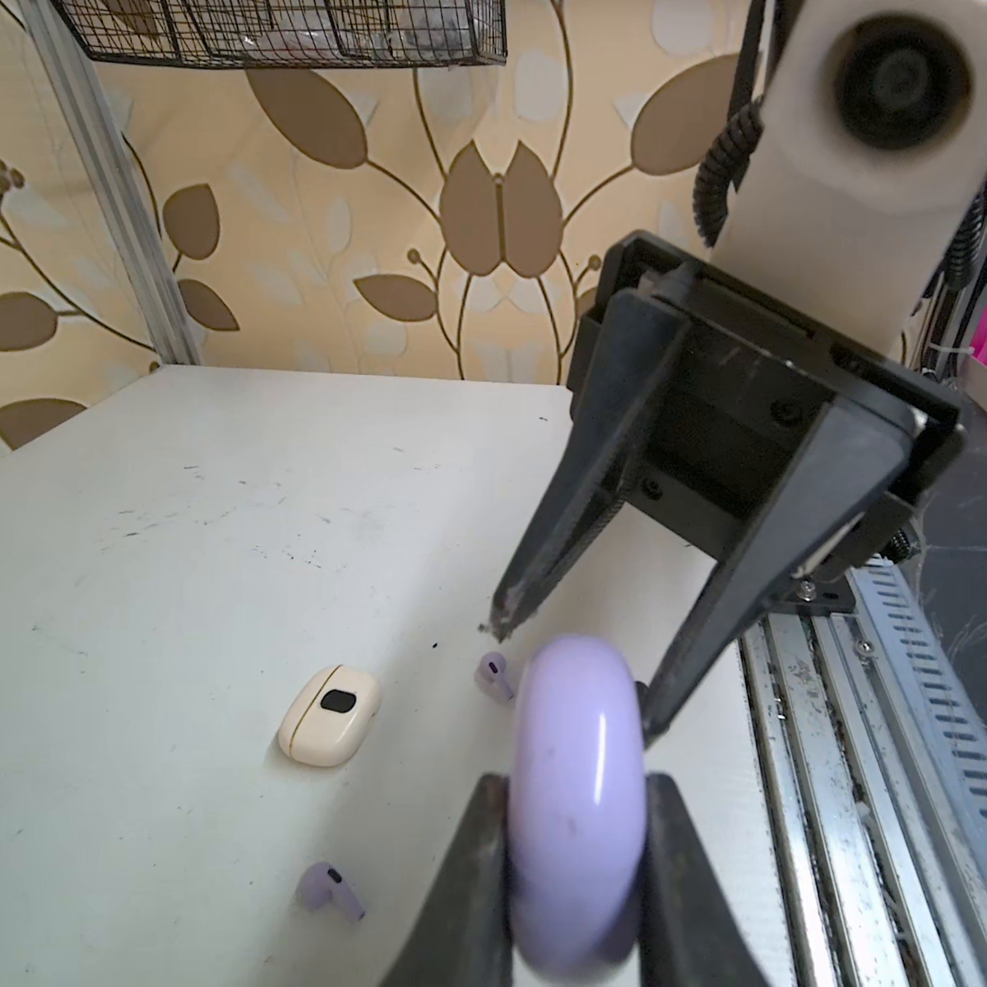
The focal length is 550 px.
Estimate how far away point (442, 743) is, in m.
0.31
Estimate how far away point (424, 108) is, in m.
0.60
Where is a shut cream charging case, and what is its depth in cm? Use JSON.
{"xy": [329, 715], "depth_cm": 29.4}
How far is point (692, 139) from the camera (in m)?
0.59
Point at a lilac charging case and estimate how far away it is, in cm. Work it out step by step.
Location: (579, 803)
Edges: (508, 809), (646, 809)
Size in pixels = 646 - 508 = 138 px
Physical size: about 2.0 cm
Depth = focal length * physical size / size in pixels = 550 * 2.0 / 138 = 8.0 cm
